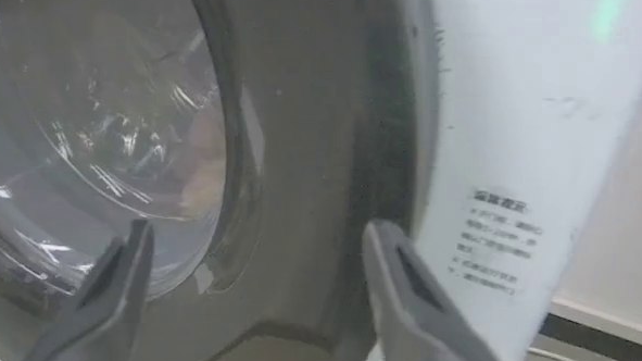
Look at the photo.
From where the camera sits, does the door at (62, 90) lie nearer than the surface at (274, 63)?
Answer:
No.
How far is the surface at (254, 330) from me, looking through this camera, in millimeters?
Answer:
260 millimeters.
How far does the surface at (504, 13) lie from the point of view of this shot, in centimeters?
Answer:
20.2 centimeters.
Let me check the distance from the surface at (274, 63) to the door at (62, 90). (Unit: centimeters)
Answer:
23.9 centimeters.
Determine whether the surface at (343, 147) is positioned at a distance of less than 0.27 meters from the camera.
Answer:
Yes.
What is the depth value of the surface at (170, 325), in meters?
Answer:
0.296 meters.
